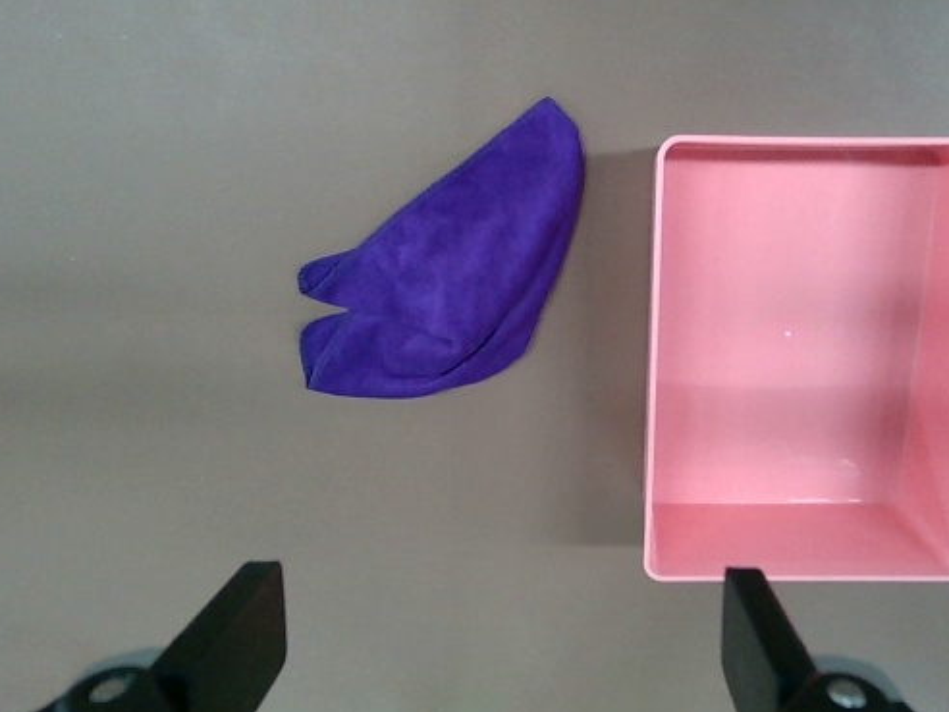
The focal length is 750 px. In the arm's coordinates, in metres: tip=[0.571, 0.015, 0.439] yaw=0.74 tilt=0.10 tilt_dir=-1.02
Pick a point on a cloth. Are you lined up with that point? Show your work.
Cloth: at (450, 271)
Where the gripper would land: (551, 268)
Error right in the image ≈ -0.079 m
Error up in the image ≈ -0.001 m
Image right, in the arm's axes = (cos(yaw), sin(yaw)) = (cos(0.74), sin(0.74)) = (0.738, 0.674)
Image up, in the arm's axes = (-sin(yaw), cos(yaw)) = (-0.674, 0.738)
Move = error right × image right + error up × image up = -0.079 × (0.738, 0.674) + (-0.001) × (-0.674, 0.738) = (-0.058, -0.054) m
Goal = tip + move = (0.571, 0.015) + (-0.058, -0.054) = (0.513, -0.039) m
Length of the move = √((-0.058)² + (-0.054)²) = 0.079 m
Lined up (within 0.02 m)? 0.079 ≥ 0.02, so no
